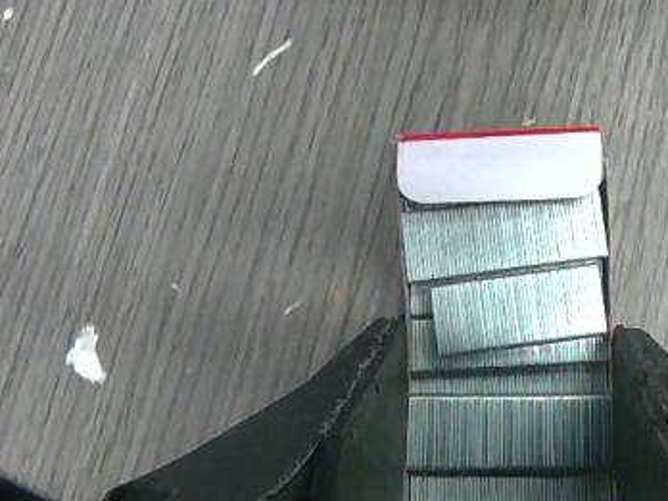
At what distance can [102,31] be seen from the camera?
172 millimetres

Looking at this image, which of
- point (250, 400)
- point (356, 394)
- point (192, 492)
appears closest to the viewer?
point (192, 492)

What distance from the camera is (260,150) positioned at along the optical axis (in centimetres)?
16.4

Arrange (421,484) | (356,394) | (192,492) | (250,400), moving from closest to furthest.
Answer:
(192,492), (356,394), (421,484), (250,400)

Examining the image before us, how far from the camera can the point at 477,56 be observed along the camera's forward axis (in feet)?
0.53

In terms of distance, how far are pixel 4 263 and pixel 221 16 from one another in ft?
0.20

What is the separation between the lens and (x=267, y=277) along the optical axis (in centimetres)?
16.0

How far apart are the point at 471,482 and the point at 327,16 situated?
93 mm

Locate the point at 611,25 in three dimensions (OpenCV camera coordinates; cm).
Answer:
(5.5, -4.5, 15.8)

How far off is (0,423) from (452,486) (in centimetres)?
8.2

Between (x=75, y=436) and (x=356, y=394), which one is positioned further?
(x=75, y=436)

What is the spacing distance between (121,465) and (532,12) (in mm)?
114

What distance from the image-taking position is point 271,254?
16.1cm

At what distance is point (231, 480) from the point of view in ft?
0.27

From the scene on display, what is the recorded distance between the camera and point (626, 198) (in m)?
0.15

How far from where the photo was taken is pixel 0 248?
168 millimetres

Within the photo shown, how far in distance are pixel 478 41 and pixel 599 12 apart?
2.5 cm

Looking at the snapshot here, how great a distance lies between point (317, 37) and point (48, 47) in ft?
0.17

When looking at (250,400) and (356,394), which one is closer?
(356,394)

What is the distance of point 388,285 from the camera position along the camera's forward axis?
0.514 ft

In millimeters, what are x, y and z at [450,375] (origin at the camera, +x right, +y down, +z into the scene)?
(20, 21, 141)

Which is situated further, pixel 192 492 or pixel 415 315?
pixel 415 315

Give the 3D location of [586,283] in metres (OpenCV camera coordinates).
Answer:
(0.043, 0.006, 0.136)
